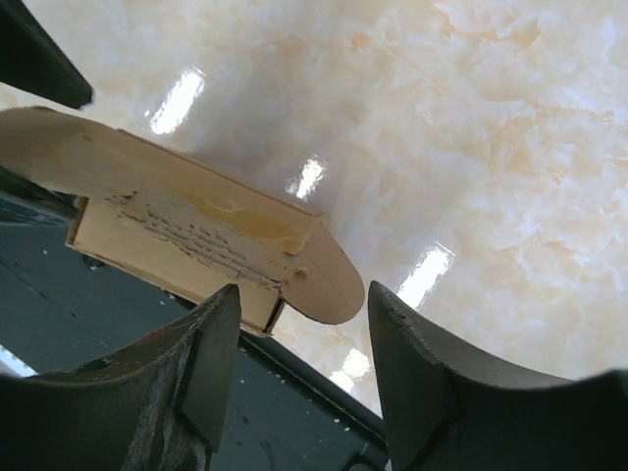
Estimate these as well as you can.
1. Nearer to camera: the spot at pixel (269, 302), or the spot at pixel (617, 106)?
spot at pixel (269, 302)
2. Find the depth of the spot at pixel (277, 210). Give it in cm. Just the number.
16.4
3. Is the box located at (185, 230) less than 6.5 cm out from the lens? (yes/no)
No.
